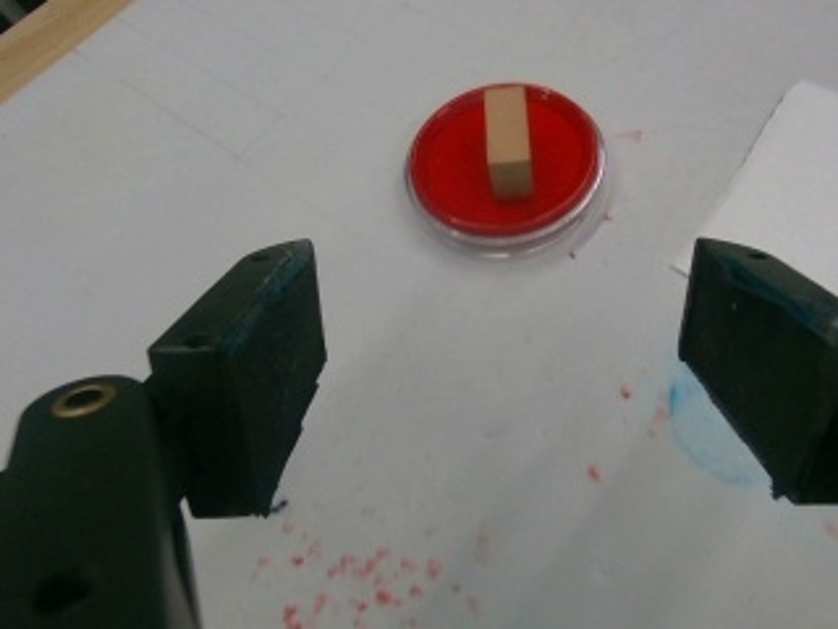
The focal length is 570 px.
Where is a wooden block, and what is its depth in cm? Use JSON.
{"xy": [506, 100], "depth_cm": 20.7}
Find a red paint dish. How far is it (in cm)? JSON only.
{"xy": [506, 229], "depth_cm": 21.1}
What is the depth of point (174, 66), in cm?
30.3
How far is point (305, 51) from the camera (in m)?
0.29
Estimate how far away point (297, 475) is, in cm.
19.8
